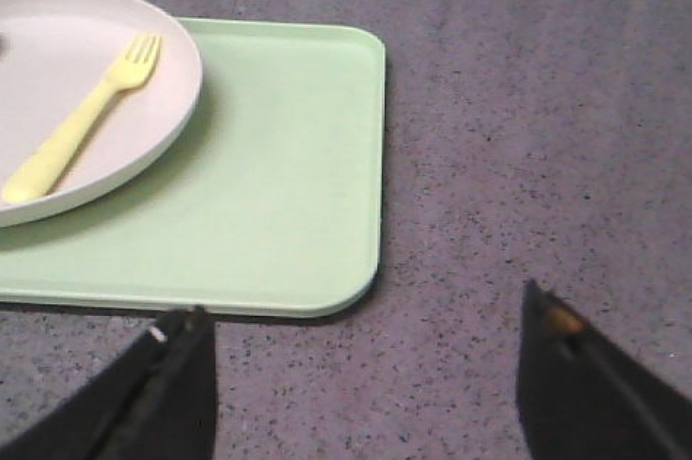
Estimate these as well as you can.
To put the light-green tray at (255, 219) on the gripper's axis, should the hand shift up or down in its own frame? down
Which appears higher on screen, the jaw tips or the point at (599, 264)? the point at (599, 264)
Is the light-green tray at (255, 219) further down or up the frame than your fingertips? up
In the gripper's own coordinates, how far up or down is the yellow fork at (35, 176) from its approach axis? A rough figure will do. down by 8 cm
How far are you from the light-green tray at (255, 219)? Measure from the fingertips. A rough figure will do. 26 cm
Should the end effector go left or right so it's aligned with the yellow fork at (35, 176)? left
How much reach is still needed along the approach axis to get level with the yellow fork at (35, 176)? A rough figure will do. 26 cm
